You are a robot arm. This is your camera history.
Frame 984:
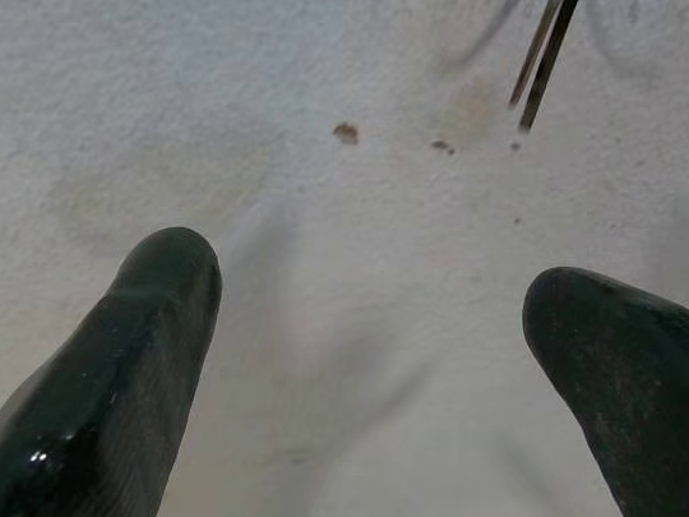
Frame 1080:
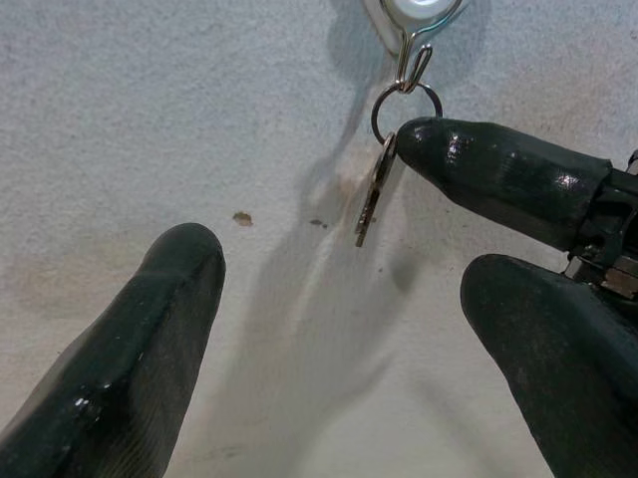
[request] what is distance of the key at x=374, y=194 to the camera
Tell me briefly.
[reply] In this image, the depth of the key at x=374, y=194 is roughly 17.9 centimetres.
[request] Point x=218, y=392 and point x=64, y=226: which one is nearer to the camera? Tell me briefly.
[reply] In the depth comparison of point x=218, y=392 and point x=64, y=226, the closer one is point x=64, y=226.
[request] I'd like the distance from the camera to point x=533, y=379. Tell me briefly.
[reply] From the lens, point x=533, y=379 is about 7.6 centimetres away.
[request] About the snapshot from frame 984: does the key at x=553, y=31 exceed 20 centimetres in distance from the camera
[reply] Nope
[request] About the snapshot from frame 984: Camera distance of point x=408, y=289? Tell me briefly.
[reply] Point x=408, y=289 lies at roughly 22.0 centimetres from the camera.
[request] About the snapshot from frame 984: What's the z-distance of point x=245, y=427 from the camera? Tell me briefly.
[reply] The camera is separated from point x=245, y=427 by 26.2 centimetres.
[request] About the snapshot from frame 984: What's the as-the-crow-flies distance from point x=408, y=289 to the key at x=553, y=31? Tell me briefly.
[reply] As the crow flies, point x=408, y=289 to the key at x=553, y=31 is 11.0 centimetres.
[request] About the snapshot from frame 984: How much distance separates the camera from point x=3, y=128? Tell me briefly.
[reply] Point x=3, y=128 is at a depth of 15.2 centimetres.
